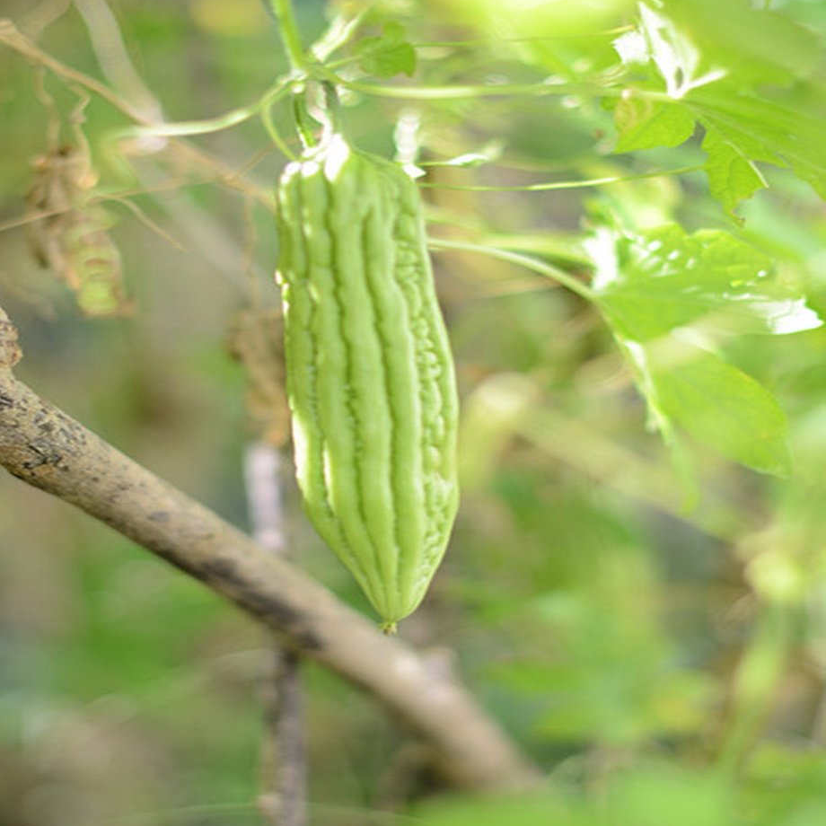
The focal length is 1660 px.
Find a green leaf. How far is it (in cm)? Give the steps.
Pixel: (690, 283)
Opposite edges: (595, 267), (820, 318)
Span in the image = sqrt((820 - 595)**2 + (318 - 267)**2) = 231 px
Physical span ~ 9.5 cm
Distance = focal length * physical span / span in the image = 1660 * 9.5 / 231 = 68.3 cm
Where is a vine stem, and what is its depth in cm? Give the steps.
Pixel: (519, 261)
Opposite edges: (431, 237), (594, 294)
Span in the image = sqrt((594 - 431)**2 + (294 - 237)**2) = 173 px
Physical span ~ 7.2 cm
Distance = focal length * physical span / span in the image = 1660 * 7.2 / 173 = 69.1 cm
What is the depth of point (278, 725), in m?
0.839
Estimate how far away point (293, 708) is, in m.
0.840
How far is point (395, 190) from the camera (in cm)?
61.9
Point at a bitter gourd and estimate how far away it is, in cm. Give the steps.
Pixel: (369, 373)
Opposite edges: (336, 134), (391, 629)
Span in the image = sqrt((391 - 336)**2 + (629 - 134)**2) = 498 px
Physical span ~ 18.5 cm
Distance = focal length * physical span / span in the image = 1660 * 18.5 / 498 = 61.7 cm
